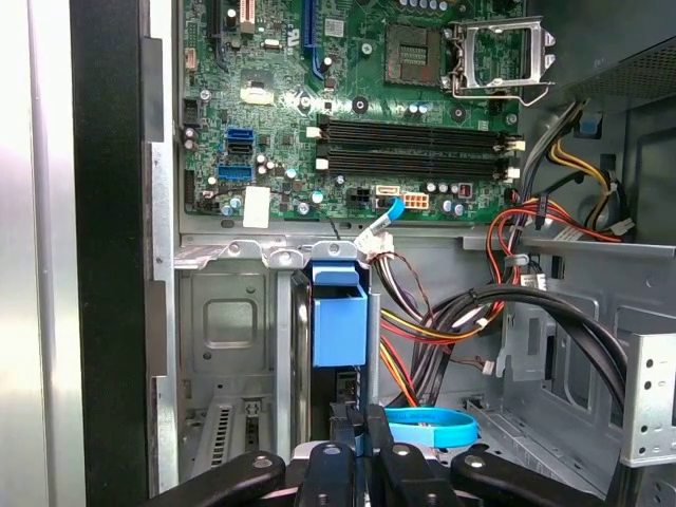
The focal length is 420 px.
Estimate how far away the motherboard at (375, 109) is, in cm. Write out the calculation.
Physical size: about 24.7 cm
Opposite edges: (181, 108), (518, 111)
Apparent size = sqrt((518 - 181)^2 + (111 - 108)^2) = 337 px
Distance from the camera = focal length * physical size / apparent size = 420 * 24.7 / 337 = 30.8 cm
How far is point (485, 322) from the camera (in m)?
0.28
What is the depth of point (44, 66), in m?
0.28
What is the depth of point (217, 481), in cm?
9.4
